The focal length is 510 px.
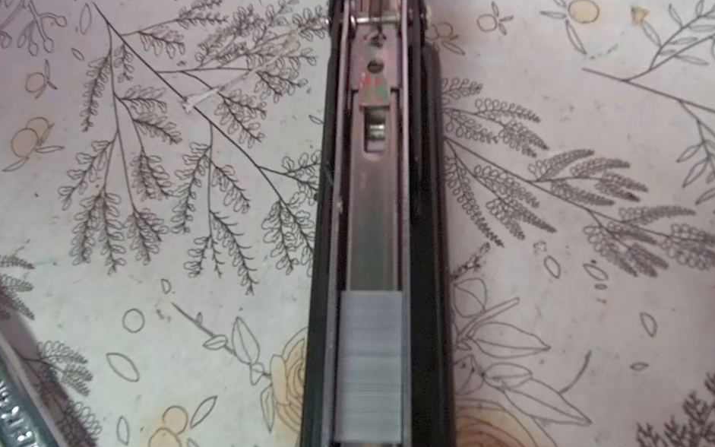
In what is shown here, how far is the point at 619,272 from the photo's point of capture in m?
0.124

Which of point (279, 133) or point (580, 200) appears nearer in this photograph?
point (580, 200)

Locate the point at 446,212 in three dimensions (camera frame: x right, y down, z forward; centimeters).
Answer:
(2.4, -0.3, 13.6)

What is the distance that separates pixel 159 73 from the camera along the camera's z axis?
6.51 inches

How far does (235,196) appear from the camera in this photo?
0.147 m

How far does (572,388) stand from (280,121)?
10.3 centimetres

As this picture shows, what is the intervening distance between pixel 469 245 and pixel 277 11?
0.094m

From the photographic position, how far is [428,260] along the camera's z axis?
4.74 inches

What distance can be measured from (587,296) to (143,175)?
127 millimetres

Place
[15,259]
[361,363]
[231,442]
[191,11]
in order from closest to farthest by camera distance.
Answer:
[361,363]
[231,442]
[15,259]
[191,11]

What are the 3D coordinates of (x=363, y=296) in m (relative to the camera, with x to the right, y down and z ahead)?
(0.001, 0.014, 0.102)

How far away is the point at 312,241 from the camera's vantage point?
0.456 feet

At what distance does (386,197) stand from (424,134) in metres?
0.030

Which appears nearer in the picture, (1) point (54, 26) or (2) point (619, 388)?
(2) point (619, 388)

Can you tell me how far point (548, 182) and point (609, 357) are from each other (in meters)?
0.044

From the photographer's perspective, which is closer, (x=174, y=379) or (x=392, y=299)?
(x=392, y=299)

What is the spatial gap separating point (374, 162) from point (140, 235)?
0.075 meters

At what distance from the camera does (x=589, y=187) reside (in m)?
0.132

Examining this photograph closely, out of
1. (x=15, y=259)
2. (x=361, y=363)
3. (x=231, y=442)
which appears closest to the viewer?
(x=361, y=363)

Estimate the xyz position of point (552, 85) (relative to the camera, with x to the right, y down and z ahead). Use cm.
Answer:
(5.5, -3.6, 14.3)

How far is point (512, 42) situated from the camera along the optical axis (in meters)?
0.149

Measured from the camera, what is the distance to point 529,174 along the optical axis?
0.136 m

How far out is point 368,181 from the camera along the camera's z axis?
0.112 meters
